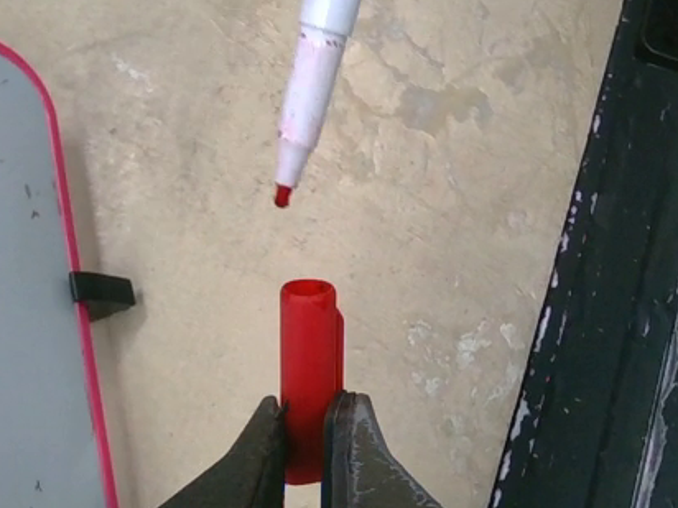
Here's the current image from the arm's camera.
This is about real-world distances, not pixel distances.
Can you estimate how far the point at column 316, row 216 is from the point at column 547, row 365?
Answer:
about 12.9 centimetres
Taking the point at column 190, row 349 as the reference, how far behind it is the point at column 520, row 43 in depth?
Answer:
about 5.8 centimetres
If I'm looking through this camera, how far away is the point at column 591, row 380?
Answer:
about 31.9 centimetres
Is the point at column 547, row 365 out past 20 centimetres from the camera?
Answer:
yes
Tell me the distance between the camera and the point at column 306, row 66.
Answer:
about 12.6 centimetres
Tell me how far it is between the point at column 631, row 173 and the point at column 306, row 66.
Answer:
about 27.3 centimetres
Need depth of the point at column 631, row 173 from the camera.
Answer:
about 35.3 centimetres
